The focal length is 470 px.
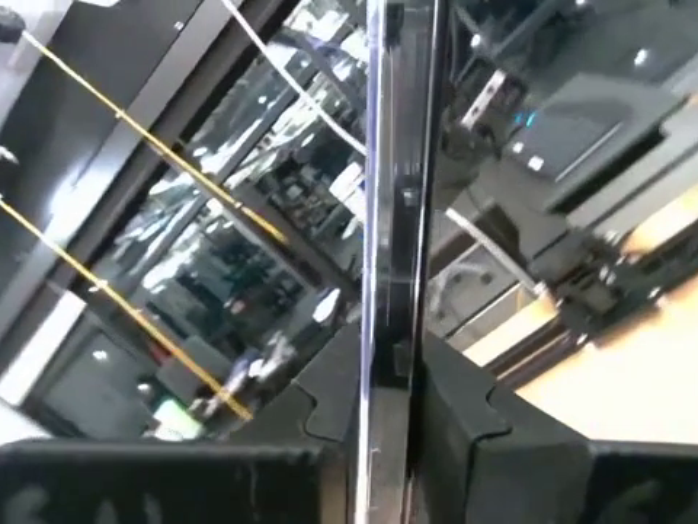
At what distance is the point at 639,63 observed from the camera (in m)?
3.215

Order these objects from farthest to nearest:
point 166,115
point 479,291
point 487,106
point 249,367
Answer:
point 166,115, point 479,291, point 249,367, point 487,106

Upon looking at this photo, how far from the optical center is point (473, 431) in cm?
6.4

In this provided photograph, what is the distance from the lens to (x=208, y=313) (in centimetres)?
383.8

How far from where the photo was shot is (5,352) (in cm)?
402.0

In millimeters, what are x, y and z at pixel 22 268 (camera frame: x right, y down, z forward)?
(-2717, 54, 3758)

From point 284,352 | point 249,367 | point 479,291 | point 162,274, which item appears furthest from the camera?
point 162,274

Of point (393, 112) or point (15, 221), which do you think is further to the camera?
point (15, 221)

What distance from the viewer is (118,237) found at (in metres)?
3.728

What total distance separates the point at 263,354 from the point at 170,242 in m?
1.768

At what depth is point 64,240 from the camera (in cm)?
364.0

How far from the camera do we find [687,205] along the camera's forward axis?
724 mm

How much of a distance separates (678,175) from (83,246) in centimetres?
400.6

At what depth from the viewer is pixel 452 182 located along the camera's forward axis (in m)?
0.417

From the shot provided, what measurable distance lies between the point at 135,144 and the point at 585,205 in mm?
3265

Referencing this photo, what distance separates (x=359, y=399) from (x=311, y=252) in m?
1.064

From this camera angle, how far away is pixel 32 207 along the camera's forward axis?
357.8 centimetres

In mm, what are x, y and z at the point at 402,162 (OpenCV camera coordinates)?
(8, -16, 75)

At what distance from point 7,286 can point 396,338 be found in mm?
4719

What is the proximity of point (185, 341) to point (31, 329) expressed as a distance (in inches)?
58.97

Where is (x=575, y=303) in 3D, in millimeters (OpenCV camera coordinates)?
(333, 62, 709)

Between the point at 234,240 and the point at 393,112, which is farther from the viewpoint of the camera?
the point at 234,240

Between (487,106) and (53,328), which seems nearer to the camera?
(487,106)
